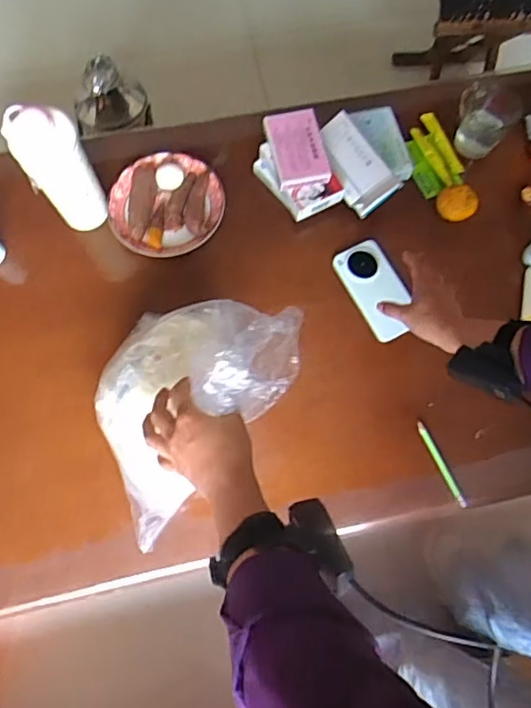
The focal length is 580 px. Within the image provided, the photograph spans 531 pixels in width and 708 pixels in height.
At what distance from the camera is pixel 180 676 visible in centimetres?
103.7

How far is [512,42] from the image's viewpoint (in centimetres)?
100.9

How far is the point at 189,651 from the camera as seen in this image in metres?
1.047

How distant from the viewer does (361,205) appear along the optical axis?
0.777m

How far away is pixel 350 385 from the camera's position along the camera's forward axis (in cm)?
74.9

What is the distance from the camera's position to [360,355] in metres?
0.760

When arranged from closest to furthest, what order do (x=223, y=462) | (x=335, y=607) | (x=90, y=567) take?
(x=335, y=607), (x=223, y=462), (x=90, y=567)

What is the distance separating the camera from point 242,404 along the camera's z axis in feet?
1.589

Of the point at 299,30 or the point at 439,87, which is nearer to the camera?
the point at 439,87

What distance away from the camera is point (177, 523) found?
739 millimetres

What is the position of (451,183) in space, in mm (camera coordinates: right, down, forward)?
(273, -250, 815)

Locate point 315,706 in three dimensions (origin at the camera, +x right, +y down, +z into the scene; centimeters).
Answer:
(2.4, 16.7, 29.6)

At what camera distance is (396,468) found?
2.403 feet

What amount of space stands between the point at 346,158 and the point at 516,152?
0.248 m

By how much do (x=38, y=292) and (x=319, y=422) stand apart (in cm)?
43.1

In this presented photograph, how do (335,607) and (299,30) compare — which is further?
(299,30)

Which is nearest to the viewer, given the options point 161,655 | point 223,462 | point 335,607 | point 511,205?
point 335,607

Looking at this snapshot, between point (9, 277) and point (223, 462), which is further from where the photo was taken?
point (9, 277)

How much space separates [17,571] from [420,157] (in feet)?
2.467

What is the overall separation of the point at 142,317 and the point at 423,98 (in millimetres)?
535

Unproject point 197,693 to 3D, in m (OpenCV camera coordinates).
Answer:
(-0.113, 0.560, 1.030)

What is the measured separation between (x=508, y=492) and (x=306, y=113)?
1.817 ft

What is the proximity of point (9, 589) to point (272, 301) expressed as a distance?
468 millimetres
